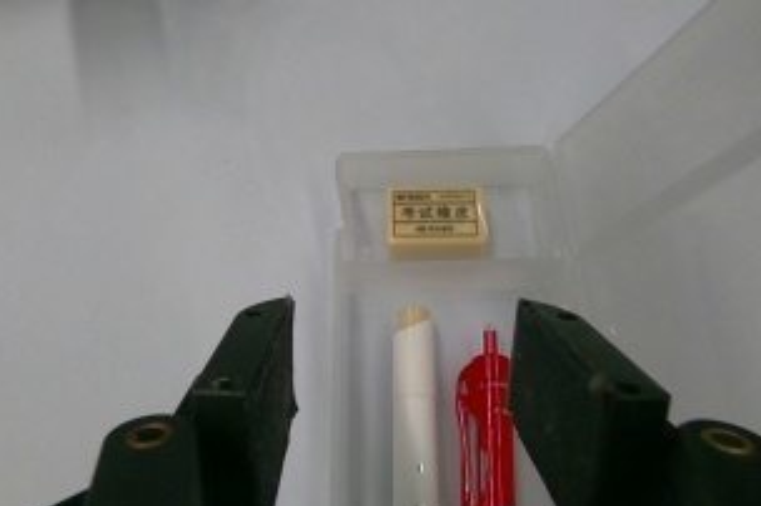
Across, is the small yellowish eraser at <436, 216> bigger than 2 cm?
[1] No
[2] Yes
-> 2
